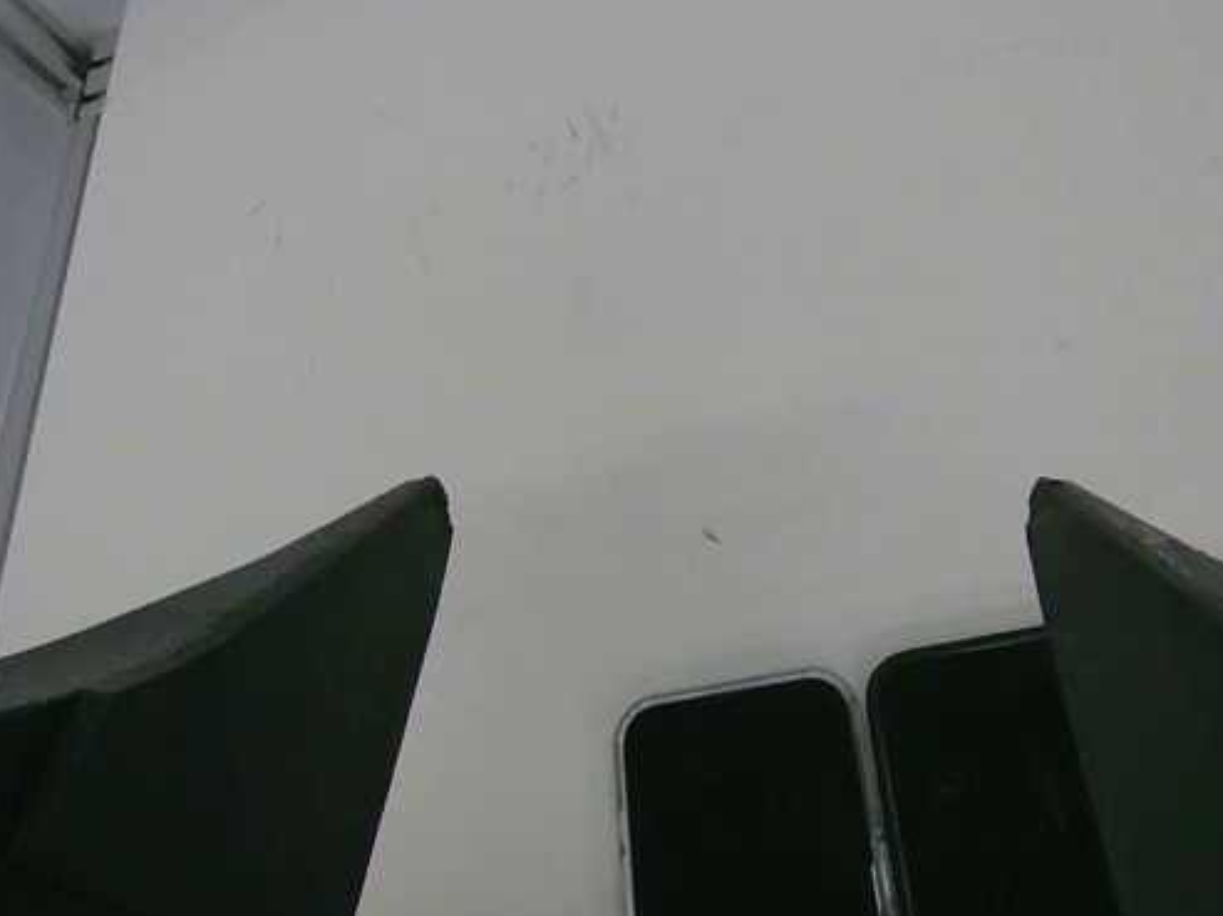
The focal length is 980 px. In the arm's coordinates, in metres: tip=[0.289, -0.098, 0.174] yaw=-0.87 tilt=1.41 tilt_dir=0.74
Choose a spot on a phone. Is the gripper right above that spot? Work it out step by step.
Phone: at (750, 810)
Where the gripper would land: (872, 707)
Offset right in the image ≈ -0.036 m
Offset up in the image ≈ -0.026 m
Image right, in the arm's axes = (cos(yaw), sin(yaw)) = (cos(-0.87), sin(-0.87)) = (0.645, -0.764)
Image up, in the arm's axes = (-sin(yaw), cos(yaw)) = (0.764, 0.645)
Move = offset right * image right + offset up * image up = -0.036 * (0.645, -0.764) + (-0.026) * (0.764, 0.645) = (-0.043, 0.011) m
New position = tip + move = (0.289, -0.098) + (-0.043, 0.011) = (0.246, -0.087) m
Distance to move = sqrt((-0.043)^2 + 0.011^2) = 0.044 m
Lined up (within 0.02 m)? 0.044 >= 0.02, so no
